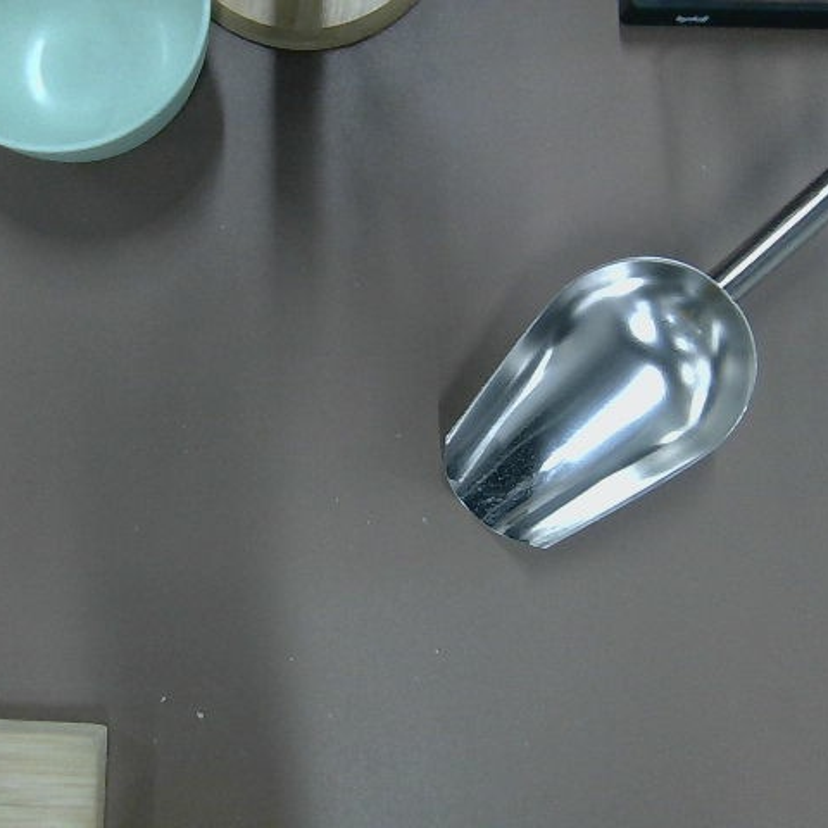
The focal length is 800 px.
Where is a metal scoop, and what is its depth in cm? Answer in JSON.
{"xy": [628, 380], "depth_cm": 36.8}
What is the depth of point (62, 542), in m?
0.39
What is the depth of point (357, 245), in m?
0.40
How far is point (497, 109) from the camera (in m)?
0.40
